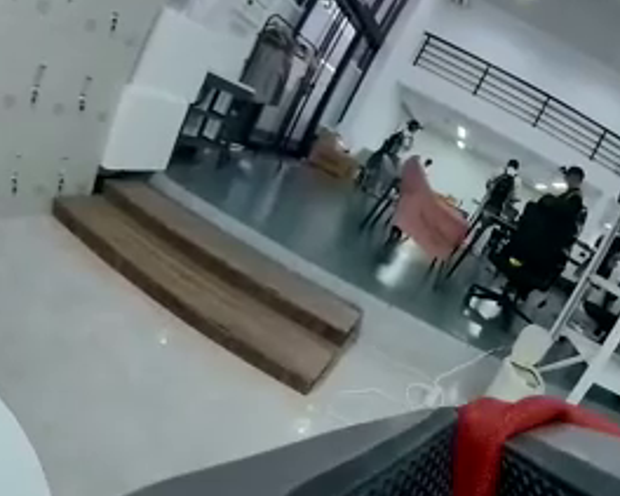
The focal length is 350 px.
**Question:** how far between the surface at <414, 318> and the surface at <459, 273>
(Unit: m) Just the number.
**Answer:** 1.51

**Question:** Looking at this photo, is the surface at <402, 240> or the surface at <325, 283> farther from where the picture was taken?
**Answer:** surface at <402, 240>

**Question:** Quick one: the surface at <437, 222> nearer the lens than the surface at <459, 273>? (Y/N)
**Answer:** Y

